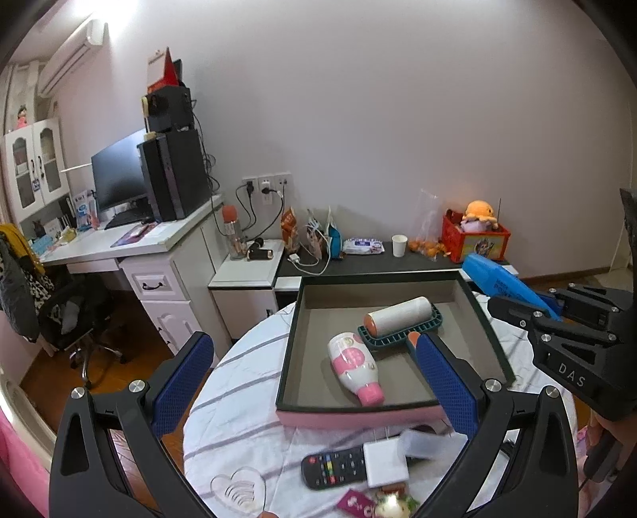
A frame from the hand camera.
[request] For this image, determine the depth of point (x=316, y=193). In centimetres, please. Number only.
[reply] 113.5
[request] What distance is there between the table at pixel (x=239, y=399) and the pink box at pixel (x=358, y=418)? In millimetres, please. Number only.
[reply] 155
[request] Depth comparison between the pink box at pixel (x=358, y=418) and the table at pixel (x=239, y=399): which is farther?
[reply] table
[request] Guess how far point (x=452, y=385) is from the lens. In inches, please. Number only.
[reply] 2.8
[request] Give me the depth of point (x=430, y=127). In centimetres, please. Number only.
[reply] 89.8
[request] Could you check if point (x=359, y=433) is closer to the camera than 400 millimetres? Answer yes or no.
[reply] yes
